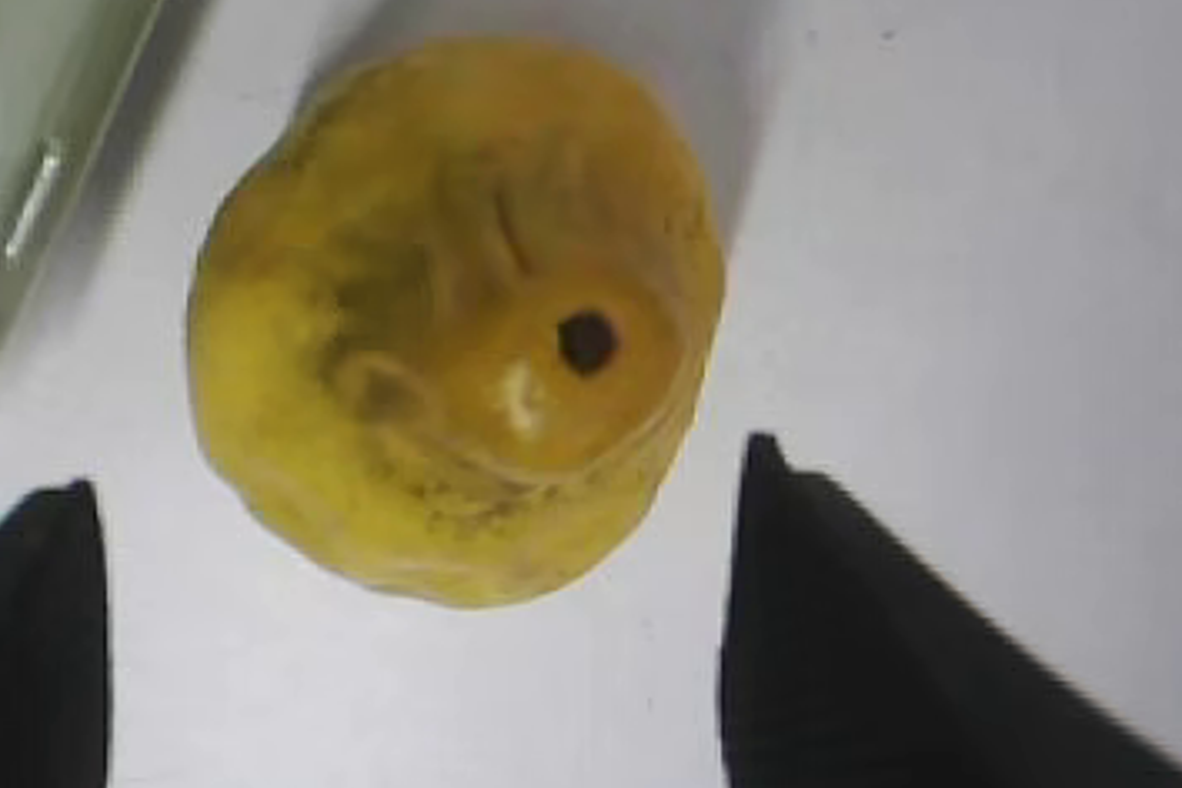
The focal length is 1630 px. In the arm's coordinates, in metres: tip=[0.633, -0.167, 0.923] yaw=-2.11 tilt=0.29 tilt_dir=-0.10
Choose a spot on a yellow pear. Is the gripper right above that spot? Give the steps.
Yellow pear: at (459, 298)
Where the gripper would land: (459, 427)
Error right in the picture ≈ -0.001 m
Error up in the picture ≈ 0.011 m
Picture right, in the arm's axes = (cos(yaw), sin(yaw)) = (cos(-2.11), sin(-2.11)) = (-0.513, -0.858)
Picture up, in the arm's axes = (-sin(yaw), cos(yaw)) = (0.858, -0.513)
Move = error right · picture right + error up · picture up = -0.001 · (-0.513, -0.858) + 0.011 · (0.858, -0.513) = (0.010, -0.005) m
Goal = tip + move = (0.633, -0.167) + (0.010, -0.005) = (0.643, -0.172) m
Length of the move = √(0.010² + (-0.005)²) = 0.011 m
Lined up (within 0.02 m)? 0.011 < 0.02, so yes
